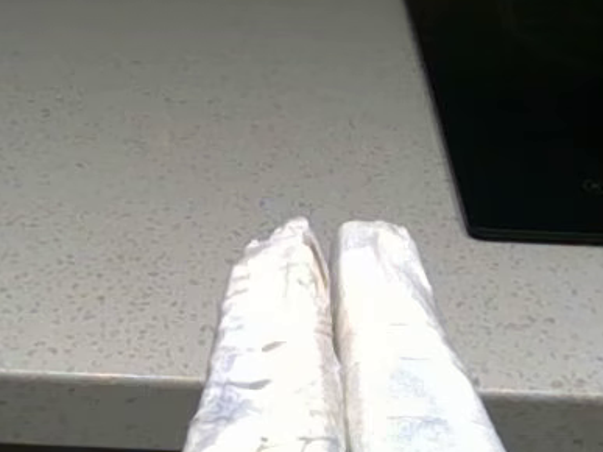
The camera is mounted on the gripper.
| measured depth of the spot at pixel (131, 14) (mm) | 707 |
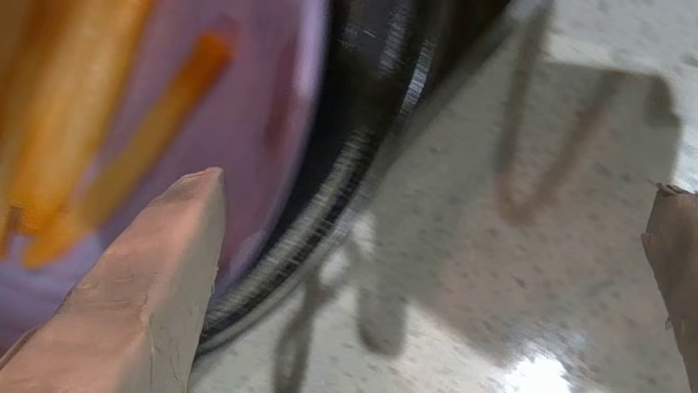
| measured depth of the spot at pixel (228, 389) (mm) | 256 |
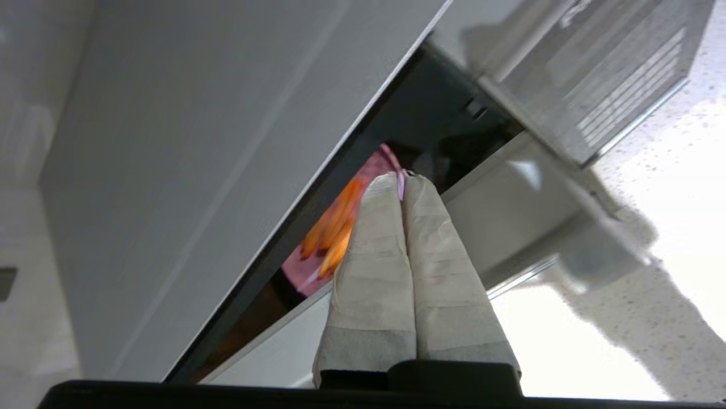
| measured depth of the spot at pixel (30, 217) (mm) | 525 |
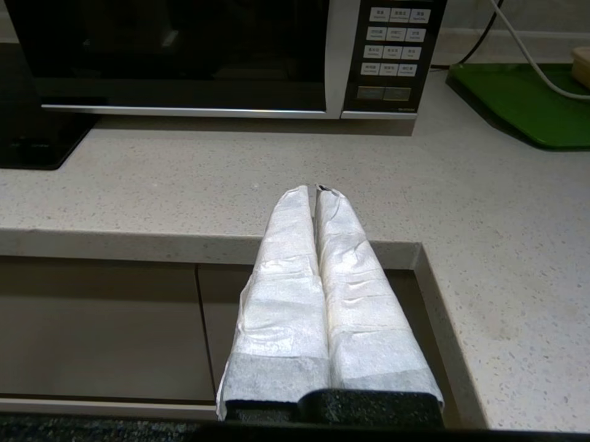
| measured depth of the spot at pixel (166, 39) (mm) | 440 |
